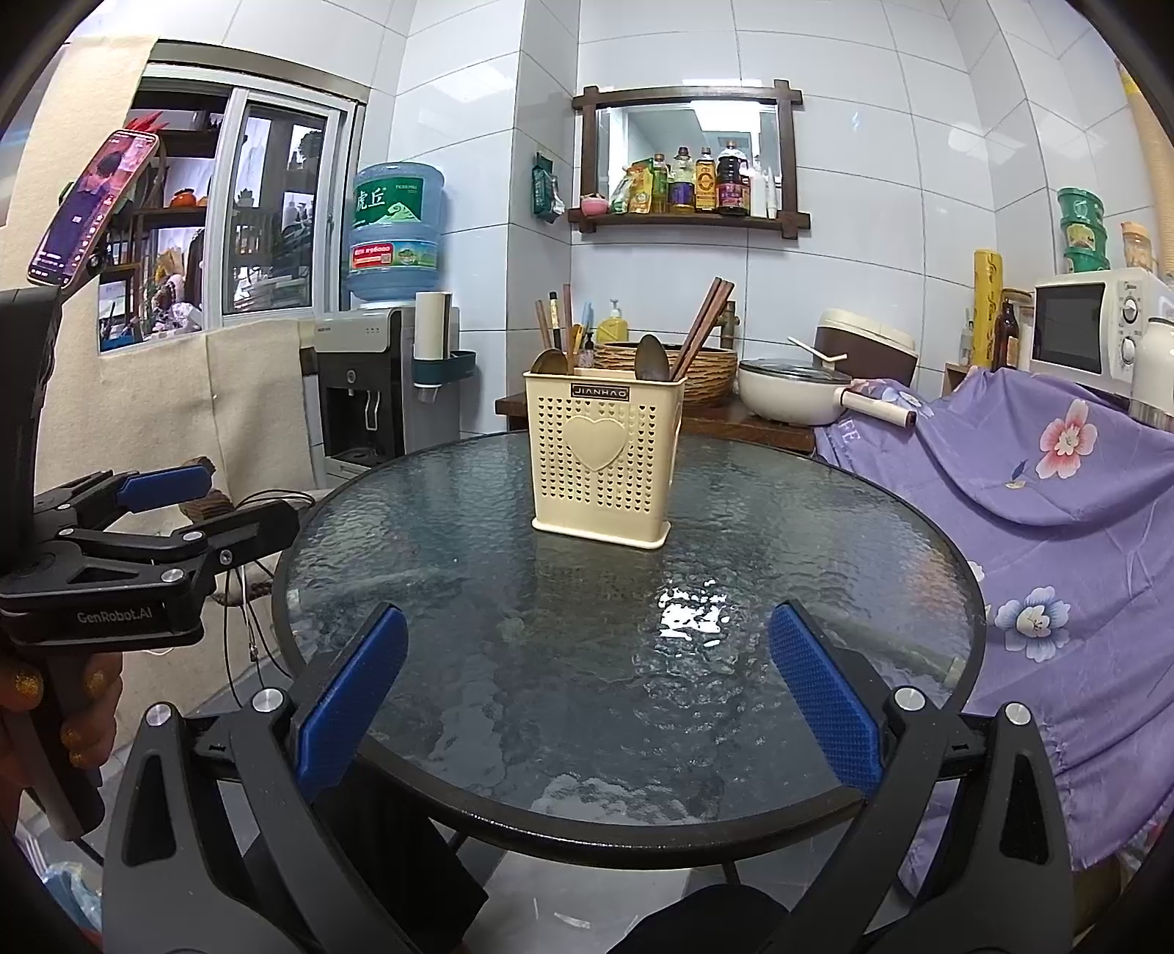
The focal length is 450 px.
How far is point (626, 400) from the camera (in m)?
0.381
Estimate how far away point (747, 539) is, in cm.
44.6
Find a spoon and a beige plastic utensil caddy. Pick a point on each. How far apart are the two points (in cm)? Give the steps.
Spoon: pixel (650, 352), depth ≈ 40.1 cm
Beige plastic utensil caddy: pixel (605, 432), depth ≈ 39.6 cm
Offset across the image ≈ 8.5 cm
Depth offset = 40.1 - 39.6 = 0.5 cm
Straight-line distance = sqrt(offset across the image^2 + depth offset^2) = sqrt(8.5^2 + 0.5^2) = 8.5 cm
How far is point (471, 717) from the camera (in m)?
0.226
